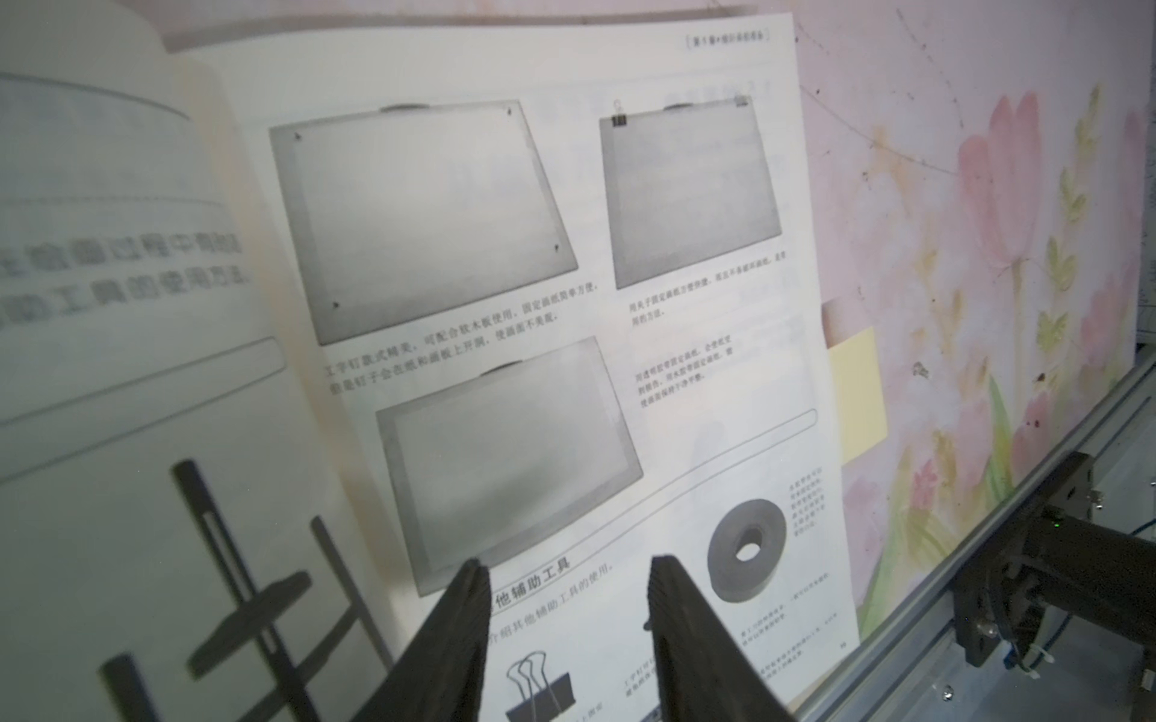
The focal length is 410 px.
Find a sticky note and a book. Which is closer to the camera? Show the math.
Sticky note: at (852, 354), depth ≈ 19.3 cm
Book: at (411, 281), depth ≈ 10.6 cm
Depths: 10.6 < 19.3
Answer: book
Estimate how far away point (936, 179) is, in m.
0.209
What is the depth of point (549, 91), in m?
0.119
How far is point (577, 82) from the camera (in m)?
0.122
